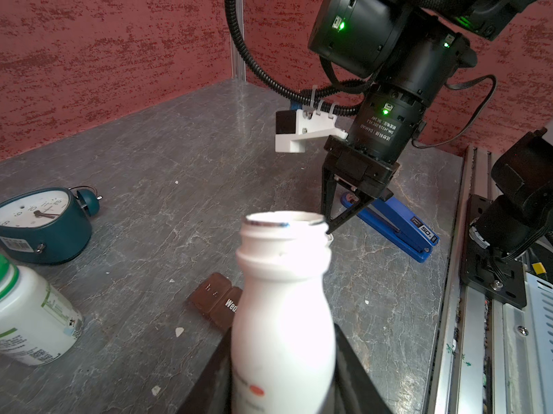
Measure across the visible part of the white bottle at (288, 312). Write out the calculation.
Real size ~ 2.9 cm
Opposite edges: (235, 312), (330, 312)
Size in pixels = 330 - 235 = 95 px
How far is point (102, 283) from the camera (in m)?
0.28
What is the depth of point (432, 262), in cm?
33.2
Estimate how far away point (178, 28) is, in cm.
60.6
